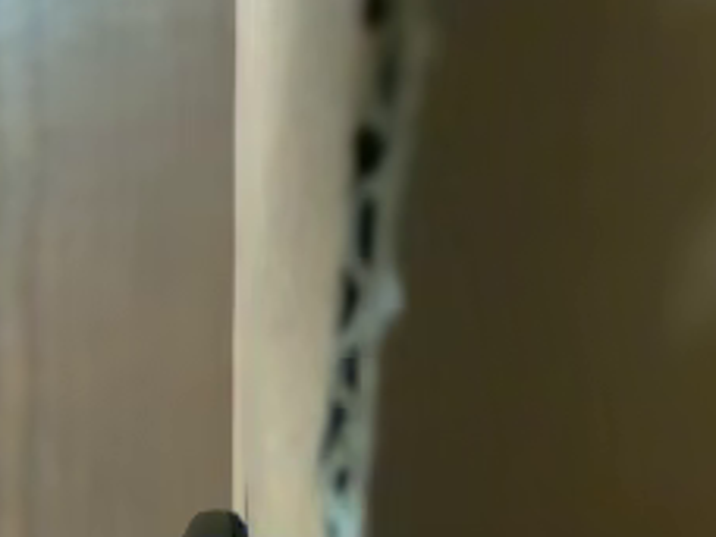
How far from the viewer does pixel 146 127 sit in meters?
0.19

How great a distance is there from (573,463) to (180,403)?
0.09 m

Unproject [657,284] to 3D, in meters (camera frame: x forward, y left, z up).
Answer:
(0.217, -0.061, -0.003)

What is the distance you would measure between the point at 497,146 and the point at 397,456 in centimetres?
6.9

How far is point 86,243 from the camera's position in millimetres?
195

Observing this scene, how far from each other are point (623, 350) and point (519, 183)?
4.4 centimetres

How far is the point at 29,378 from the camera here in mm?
202

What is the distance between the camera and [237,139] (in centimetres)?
19.6

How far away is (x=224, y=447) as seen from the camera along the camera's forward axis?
0.21 m

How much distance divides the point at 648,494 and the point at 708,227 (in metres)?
0.06

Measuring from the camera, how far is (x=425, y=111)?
0.648 feet

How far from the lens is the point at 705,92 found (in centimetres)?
20.5

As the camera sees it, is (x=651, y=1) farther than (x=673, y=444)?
No

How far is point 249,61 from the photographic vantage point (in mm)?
191

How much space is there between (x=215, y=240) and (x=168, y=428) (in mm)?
42

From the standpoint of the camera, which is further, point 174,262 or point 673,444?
point 673,444

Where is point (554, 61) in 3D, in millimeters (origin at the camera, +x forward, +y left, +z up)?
(198, -37, 40)

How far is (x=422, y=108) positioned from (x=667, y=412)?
0.09 m

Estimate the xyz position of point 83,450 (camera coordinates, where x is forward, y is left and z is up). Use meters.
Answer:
(0.209, 0.057, -0.038)

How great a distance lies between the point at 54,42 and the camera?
0.18 m
